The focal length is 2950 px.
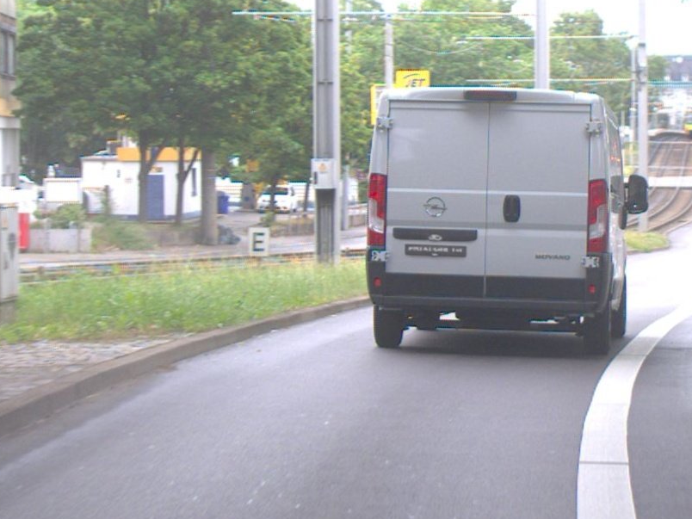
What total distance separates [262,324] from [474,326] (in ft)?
6.82

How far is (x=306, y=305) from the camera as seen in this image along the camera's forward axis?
95.9 feet

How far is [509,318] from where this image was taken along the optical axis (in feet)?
79.5

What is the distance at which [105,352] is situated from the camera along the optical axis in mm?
20672

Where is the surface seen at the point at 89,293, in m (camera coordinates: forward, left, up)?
(26.71, 2.33, -0.31)

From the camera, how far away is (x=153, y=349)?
21.6m

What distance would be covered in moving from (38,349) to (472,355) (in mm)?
3963

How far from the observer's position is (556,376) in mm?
21781

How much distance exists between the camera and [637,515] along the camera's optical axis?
1281 cm

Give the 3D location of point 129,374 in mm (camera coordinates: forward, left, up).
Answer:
(19358, 1420, -752)

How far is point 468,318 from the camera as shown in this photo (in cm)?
2484

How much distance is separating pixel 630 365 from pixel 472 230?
77.0 inches

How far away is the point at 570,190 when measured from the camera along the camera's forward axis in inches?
941

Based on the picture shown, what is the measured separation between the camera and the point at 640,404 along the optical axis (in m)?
19.2

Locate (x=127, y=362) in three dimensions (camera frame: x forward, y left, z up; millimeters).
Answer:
(19830, 1470, -692)
